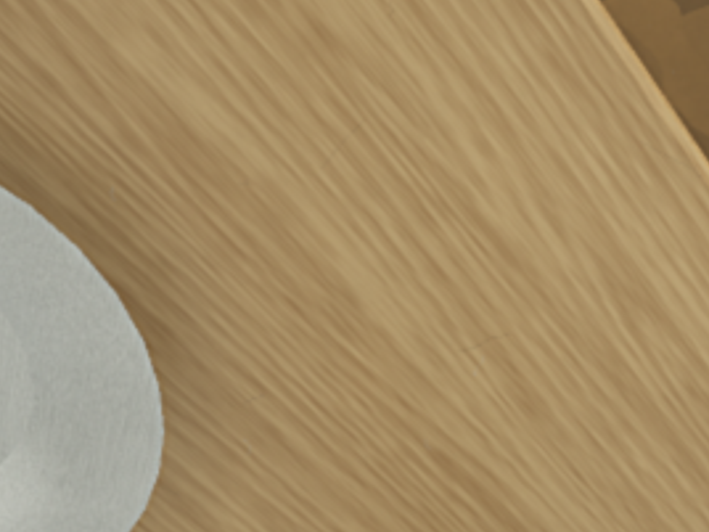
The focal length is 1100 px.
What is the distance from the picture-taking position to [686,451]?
29.2 cm

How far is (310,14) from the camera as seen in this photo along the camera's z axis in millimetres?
226

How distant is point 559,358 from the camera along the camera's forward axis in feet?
0.90

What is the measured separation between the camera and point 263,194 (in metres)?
0.25

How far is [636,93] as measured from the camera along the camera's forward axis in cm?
23.6

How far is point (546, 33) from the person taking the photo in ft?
0.75
